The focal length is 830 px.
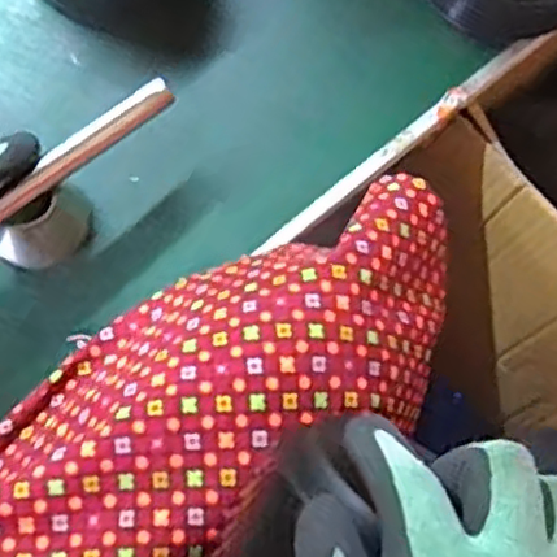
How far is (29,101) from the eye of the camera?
535 mm

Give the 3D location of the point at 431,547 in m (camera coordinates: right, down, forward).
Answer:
(0.047, 0.082, 0.258)

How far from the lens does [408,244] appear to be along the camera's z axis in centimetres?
45.2

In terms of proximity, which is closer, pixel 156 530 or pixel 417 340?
pixel 156 530

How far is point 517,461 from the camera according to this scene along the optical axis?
0.28 metres

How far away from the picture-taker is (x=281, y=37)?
0.55 m

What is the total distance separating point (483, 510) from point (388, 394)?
15.0 centimetres

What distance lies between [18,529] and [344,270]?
0.19 m

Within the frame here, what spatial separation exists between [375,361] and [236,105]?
0.21 meters

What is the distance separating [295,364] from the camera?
39.1 cm

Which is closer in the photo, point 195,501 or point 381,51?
point 195,501

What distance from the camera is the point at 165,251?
52.3 cm

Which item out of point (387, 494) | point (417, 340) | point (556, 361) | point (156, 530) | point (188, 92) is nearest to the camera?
point (387, 494)

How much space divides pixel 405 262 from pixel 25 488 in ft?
0.73

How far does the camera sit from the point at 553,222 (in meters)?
0.56

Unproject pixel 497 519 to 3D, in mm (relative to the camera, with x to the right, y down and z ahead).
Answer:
(70, 77, 266)

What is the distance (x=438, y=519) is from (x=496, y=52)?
37.3cm

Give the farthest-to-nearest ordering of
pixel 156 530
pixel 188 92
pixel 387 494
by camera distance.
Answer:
pixel 188 92
pixel 156 530
pixel 387 494

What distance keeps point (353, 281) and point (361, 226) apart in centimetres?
3.7

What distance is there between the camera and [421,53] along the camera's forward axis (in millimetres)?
557

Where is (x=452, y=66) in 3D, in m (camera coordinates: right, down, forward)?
(0.118, -0.143, 0.557)

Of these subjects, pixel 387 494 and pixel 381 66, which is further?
pixel 381 66

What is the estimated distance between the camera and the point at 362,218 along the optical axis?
17.54 inches
